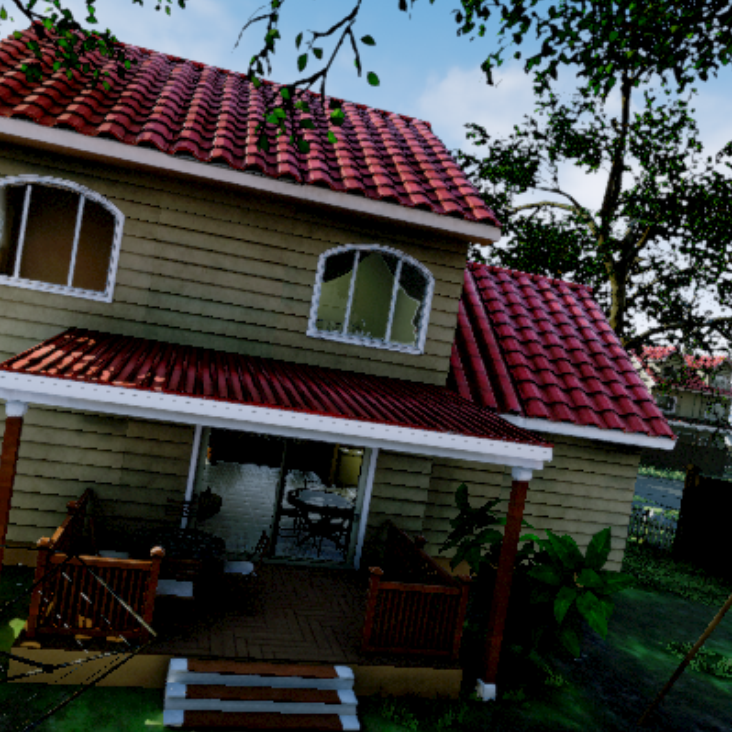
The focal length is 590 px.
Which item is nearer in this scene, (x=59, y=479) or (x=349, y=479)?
(x=59, y=479)

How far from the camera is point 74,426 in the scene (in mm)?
8388

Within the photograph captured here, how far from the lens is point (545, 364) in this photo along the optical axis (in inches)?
490

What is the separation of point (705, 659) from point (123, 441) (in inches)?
385

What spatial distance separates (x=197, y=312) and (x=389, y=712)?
5.94m

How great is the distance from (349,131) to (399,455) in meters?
6.37

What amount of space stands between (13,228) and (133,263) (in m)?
4.03

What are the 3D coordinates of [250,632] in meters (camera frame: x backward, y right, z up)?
(-6.90, -1.40, -3.19)

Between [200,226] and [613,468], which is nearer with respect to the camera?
[200,226]

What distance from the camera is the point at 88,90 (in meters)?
8.90

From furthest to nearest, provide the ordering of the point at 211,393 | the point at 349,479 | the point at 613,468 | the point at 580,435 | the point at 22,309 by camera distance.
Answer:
the point at 349,479 > the point at 613,468 > the point at 580,435 > the point at 22,309 > the point at 211,393

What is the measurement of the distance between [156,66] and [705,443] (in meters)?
54.2

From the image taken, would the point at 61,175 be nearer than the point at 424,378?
Yes

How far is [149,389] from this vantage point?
224 inches

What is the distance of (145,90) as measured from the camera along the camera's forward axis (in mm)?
9813

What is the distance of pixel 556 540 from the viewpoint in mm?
6946

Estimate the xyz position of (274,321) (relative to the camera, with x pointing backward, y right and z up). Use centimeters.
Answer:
(-920, -148, 70)

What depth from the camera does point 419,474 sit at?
10041 millimetres

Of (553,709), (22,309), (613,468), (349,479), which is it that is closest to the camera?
(553,709)

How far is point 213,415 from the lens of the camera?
232 inches

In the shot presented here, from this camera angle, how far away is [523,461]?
705cm

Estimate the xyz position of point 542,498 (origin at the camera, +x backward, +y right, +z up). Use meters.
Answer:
(-12.01, 3.44, -2.63)

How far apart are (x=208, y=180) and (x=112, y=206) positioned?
1.47 m
